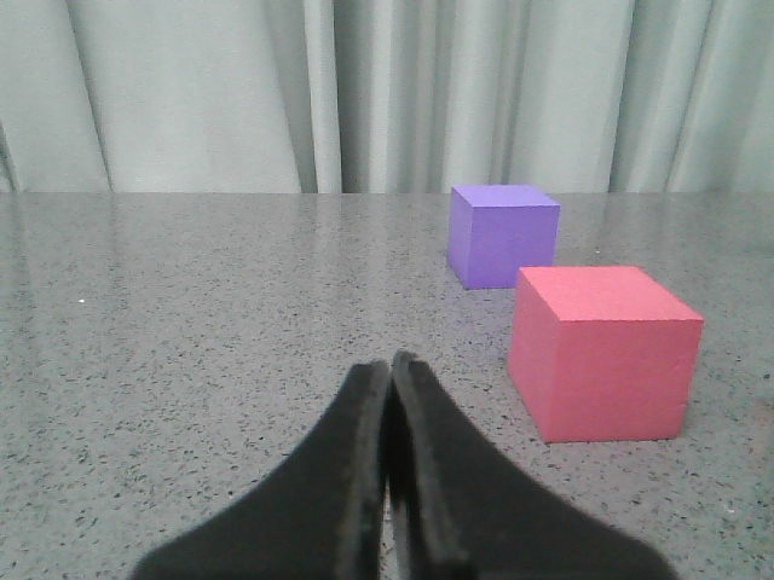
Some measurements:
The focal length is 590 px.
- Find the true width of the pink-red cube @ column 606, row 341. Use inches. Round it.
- approximately 3 inches
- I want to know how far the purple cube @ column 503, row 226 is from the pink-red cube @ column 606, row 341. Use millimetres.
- approximately 167 millimetres
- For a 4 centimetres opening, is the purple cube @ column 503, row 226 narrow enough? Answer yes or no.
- no
